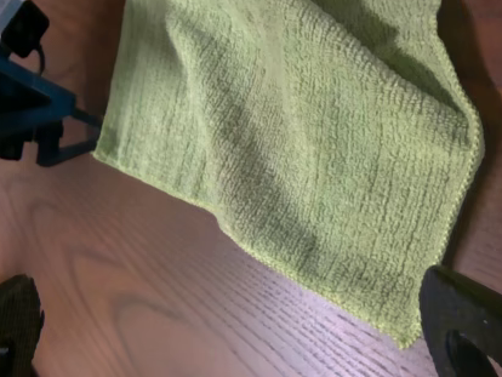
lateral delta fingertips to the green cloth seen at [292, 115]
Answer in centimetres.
4.0 centimeters right
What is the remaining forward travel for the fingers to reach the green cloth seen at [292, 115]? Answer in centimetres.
Approximately 14.1 centimeters
